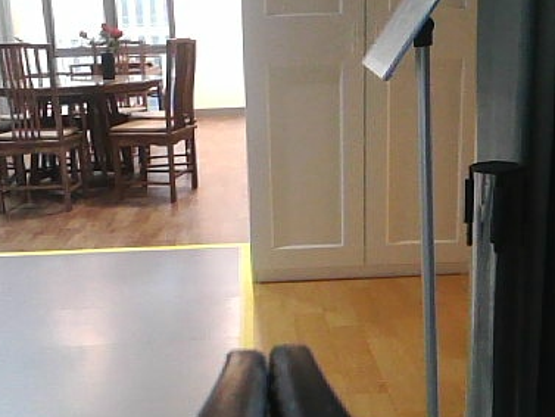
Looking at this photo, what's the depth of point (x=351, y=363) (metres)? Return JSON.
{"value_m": 2.415}
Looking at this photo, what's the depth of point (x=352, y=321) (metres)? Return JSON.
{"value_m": 2.734}
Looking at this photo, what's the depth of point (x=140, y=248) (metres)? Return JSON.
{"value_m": 3.859}
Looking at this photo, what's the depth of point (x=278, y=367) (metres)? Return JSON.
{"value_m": 0.111}
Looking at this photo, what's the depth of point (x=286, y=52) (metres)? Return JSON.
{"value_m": 2.910}
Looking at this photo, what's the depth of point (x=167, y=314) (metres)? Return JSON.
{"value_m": 2.881}
